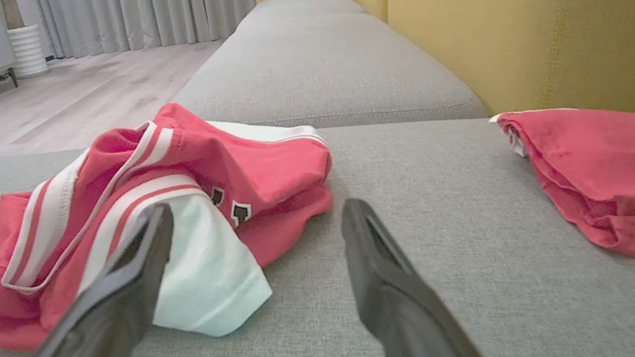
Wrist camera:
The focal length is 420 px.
The camera sees the surface at column 448, row 106 at a depth of 66.2 cm.
Seen from the camera, the surface at column 248, row 153 lies at a depth of 30.1 cm.
Depth comparison of the surface at column 373, row 3 and the surface at column 237, row 261: the farther is the surface at column 373, row 3.
Weighing the surface at column 245, row 231 against the surface at column 150, row 13 for camera distance, the nearer is the surface at column 245, row 231.
From the lens, the surface at column 194, row 204 is about 21.6 cm away.
